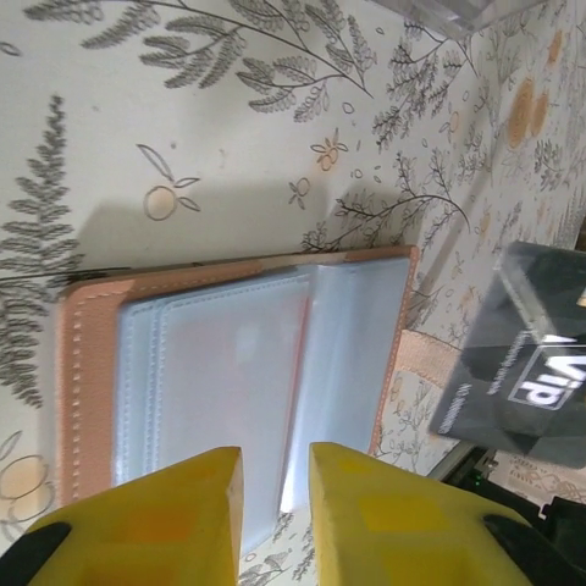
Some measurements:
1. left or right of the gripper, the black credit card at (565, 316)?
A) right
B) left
A) right
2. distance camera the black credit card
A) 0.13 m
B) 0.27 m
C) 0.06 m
A) 0.13 m
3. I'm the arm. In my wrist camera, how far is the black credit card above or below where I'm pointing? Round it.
Up by 0.01 m.
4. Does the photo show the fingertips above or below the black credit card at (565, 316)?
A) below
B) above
A) below
